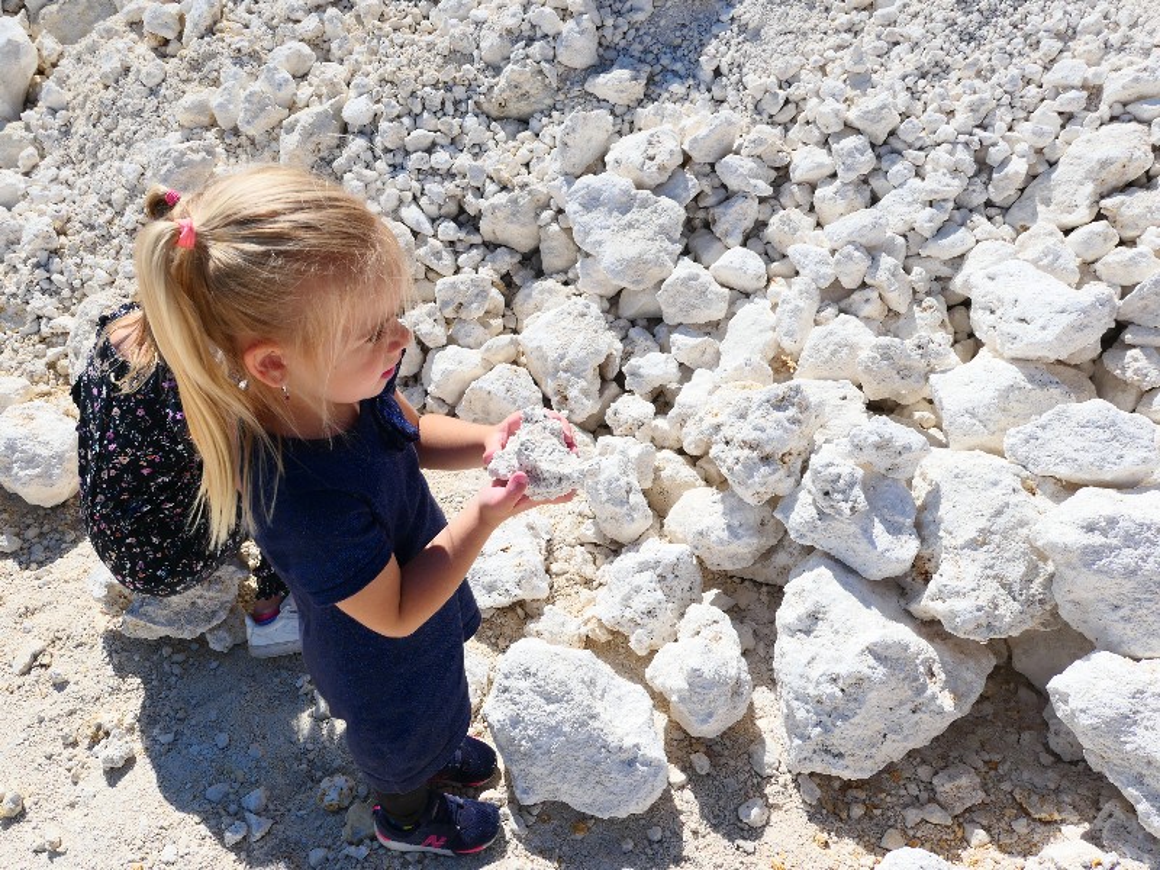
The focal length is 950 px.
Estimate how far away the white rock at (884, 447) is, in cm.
200.8
